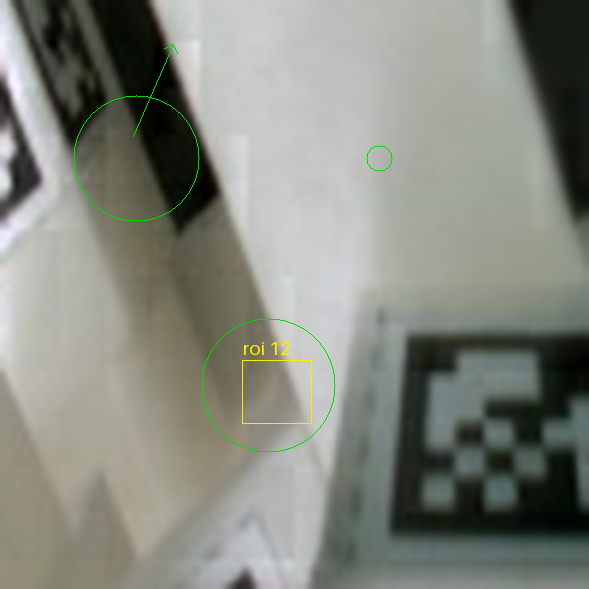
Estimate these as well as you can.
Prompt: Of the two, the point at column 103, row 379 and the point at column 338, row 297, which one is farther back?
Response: point at column 103, row 379

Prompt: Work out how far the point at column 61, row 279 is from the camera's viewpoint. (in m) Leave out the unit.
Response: 0.171

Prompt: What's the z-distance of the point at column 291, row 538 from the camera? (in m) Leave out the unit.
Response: 0.100

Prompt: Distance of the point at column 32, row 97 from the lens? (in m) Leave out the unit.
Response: 0.168

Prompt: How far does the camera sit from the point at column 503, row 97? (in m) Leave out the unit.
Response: 0.091

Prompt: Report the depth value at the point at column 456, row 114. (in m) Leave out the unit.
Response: 0.091

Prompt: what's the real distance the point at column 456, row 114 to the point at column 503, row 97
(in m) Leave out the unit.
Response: 0.005

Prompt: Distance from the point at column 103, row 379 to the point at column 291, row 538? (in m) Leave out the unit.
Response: 0.081

